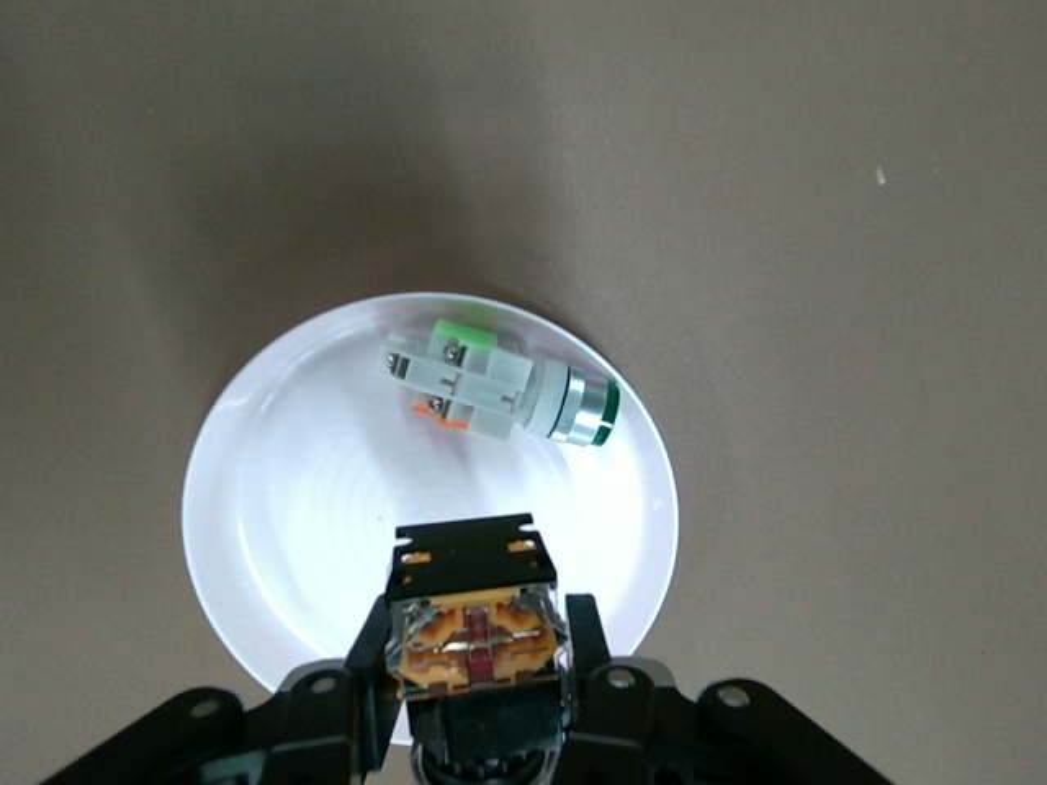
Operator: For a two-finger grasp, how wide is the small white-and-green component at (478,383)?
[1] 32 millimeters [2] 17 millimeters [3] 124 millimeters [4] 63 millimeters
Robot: 1
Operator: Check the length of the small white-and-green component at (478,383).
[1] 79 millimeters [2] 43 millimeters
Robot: 1
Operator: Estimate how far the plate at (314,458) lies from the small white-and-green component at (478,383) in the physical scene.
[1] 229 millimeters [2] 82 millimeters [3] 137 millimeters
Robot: 2
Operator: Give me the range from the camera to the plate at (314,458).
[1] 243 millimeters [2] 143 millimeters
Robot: 1
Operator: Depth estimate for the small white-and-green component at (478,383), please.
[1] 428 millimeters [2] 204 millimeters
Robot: 2
